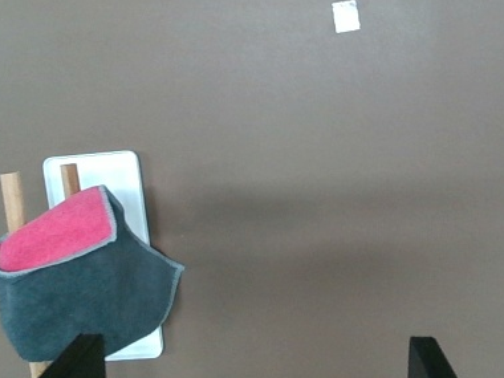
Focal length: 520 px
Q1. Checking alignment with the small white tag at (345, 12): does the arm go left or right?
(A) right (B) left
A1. (A)

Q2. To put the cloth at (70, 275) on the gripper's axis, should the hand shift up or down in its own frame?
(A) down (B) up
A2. (A)

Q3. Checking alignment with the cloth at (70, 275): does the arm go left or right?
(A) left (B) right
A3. (A)

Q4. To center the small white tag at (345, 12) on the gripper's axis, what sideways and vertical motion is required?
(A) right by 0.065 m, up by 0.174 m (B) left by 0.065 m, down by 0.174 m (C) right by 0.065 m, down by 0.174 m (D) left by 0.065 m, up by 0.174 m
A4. (A)

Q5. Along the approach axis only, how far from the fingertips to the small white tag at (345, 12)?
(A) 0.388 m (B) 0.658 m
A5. (A)

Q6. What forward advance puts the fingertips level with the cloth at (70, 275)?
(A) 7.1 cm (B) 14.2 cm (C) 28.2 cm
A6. (C)

